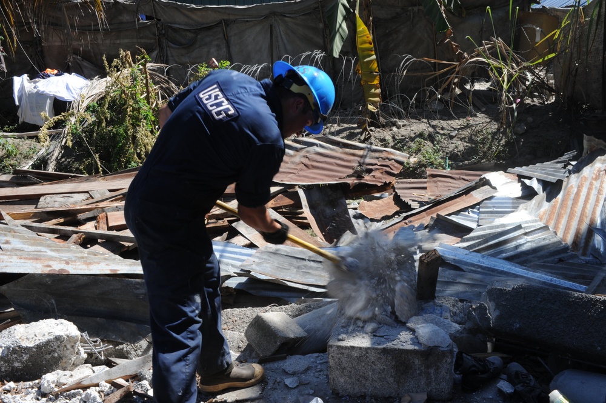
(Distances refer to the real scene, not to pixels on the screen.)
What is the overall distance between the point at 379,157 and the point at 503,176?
174cm

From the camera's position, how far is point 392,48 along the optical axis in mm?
11773

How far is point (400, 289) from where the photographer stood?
10.9 feet

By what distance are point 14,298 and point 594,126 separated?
9.20m

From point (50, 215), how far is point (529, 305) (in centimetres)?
557

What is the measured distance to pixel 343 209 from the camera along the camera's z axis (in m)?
6.60

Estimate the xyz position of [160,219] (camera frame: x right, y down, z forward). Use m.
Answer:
(-0.79, 0.10, 2.74)

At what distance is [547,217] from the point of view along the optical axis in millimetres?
5551

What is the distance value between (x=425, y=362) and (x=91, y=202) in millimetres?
5081

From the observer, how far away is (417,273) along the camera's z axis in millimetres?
3619

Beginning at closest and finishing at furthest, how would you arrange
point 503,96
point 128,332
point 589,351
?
point 589,351, point 128,332, point 503,96

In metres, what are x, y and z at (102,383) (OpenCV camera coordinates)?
(-1.43, 1.30, 3.50)

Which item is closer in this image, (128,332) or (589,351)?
(589,351)

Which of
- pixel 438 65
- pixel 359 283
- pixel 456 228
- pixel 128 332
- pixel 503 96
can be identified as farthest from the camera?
pixel 438 65

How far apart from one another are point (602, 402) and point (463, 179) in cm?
502

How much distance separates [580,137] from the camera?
29.1 ft

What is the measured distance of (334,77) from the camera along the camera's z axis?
12070 millimetres

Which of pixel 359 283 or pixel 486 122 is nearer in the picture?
pixel 359 283

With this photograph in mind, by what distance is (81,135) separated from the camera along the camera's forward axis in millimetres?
8789

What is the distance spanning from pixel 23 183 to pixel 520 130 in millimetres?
8634

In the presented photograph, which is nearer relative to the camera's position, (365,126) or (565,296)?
(565,296)

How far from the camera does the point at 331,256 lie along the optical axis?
3.47 metres

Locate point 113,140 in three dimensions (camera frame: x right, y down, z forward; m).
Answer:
(-3.28, -1.05, 8.51)
